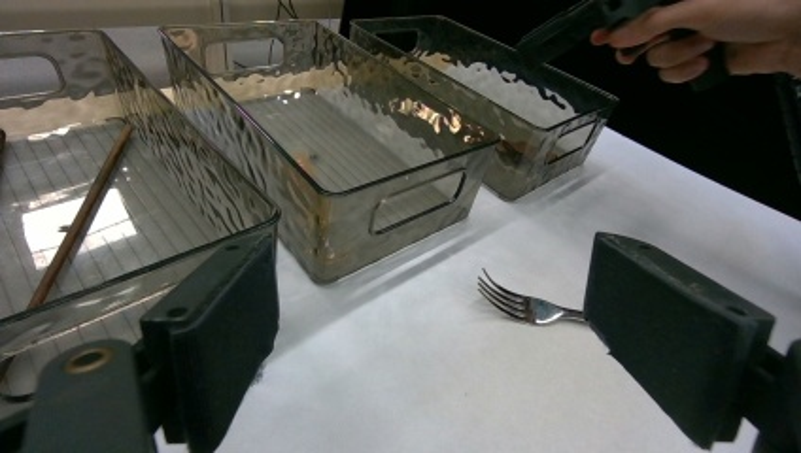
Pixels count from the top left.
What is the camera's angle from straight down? 49°.
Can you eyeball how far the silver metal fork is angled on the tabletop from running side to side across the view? 22°.
